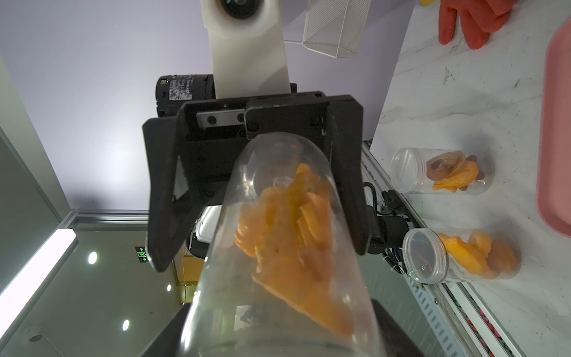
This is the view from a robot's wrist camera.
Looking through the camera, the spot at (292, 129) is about 15.6 cm away.
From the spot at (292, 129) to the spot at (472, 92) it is 39.1 cm.
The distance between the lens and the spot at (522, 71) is 32.4 cm.
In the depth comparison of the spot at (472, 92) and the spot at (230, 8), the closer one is the spot at (230, 8).
